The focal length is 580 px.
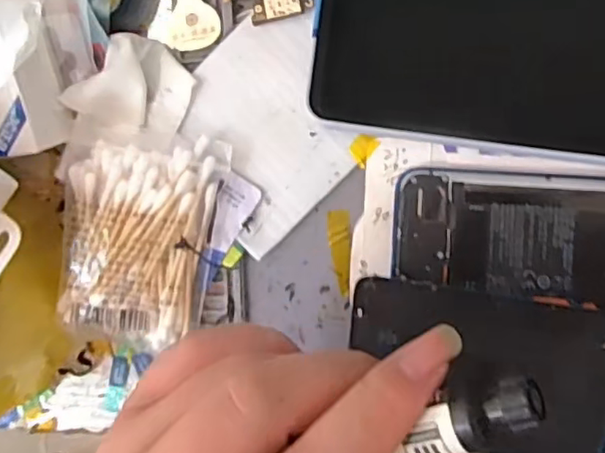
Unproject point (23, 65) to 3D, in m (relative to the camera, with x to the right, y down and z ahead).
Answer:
(-0.114, -0.069, 0.255)

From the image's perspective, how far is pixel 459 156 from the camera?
0.243 meters

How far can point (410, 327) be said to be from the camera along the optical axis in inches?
9.98

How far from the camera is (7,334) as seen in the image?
27.4 centimetres

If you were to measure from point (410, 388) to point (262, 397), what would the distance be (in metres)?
0.038

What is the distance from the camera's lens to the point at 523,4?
0.224 metres

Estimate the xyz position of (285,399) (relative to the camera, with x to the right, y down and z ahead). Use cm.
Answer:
(-0.3, 4.4, 16.2)

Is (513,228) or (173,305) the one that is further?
(173,305)

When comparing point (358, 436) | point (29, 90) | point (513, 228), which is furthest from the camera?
point (29, 90)

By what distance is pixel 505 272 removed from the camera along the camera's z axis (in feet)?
0.775

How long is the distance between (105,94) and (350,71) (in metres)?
0.114

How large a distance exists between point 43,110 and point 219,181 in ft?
0.265

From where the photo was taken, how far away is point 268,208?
0.888 ft

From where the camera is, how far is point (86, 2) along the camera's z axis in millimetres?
264

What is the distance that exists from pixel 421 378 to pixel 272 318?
129mm

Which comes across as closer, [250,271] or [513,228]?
[513,228]

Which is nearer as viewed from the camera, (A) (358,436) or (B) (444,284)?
(A) (358,436)

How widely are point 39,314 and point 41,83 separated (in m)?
0.104

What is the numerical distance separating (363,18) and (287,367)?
149mm

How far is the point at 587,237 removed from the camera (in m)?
0.226

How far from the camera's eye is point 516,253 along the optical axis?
23.4 cm

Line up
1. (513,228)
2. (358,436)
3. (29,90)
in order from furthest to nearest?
1. (29,90)
2. (513,228)
3. (358,436)

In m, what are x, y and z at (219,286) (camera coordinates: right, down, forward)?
(-0.036, 0.026, 0.284)
